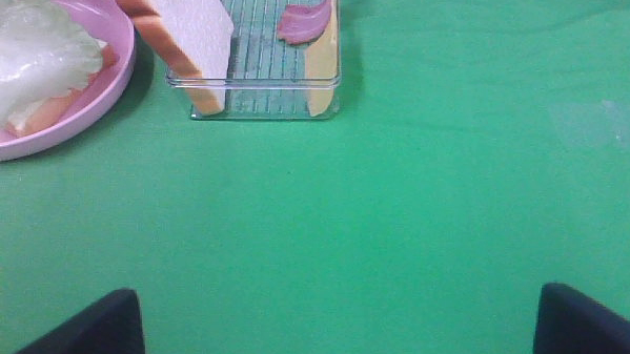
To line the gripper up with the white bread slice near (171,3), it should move 10.9 centimetres to the left and 6.0 centimetres up.
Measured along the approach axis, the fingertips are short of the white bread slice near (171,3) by 29.2 centimetres.
